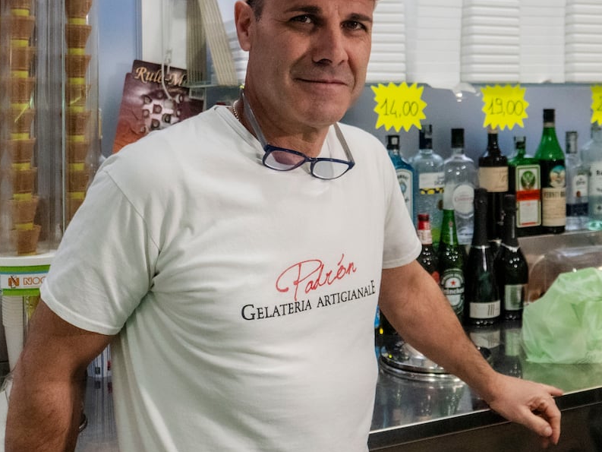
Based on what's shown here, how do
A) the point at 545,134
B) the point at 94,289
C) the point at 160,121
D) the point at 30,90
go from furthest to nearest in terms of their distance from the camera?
the point at 545,134 > the point at 160,121 > the point at 30,90 > the point at 94,289

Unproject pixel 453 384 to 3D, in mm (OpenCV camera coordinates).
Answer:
(343, 353, 1907)

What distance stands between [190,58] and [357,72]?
3.17ft

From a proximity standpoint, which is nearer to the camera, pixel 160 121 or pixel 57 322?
pixel 57 322

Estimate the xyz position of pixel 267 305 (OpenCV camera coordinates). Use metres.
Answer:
(-0.05, 0.11, 1.23)

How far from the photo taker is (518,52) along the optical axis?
7.04 ft

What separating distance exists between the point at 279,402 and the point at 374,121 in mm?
1379

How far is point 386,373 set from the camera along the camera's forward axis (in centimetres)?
201

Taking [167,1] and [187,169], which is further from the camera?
[167,1]

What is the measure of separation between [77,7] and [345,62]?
68 cm

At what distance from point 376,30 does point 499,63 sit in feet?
1.19

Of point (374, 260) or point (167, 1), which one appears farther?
point (167, 1)

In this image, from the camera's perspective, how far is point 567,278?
2101mm

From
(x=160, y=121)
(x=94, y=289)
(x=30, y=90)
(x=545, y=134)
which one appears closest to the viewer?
(x=94, y=289)

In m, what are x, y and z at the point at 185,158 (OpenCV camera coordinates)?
(-0.17, -0.10, 1.22)

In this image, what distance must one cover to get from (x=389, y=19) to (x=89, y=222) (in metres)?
1.07

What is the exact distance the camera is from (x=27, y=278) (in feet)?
5.34

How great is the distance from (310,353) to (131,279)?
289mm

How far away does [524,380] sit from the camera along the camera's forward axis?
1.73m

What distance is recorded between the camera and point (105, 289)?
3.90ft

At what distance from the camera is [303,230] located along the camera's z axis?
1.28m

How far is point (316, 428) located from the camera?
128 cm

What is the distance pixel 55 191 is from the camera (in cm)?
170
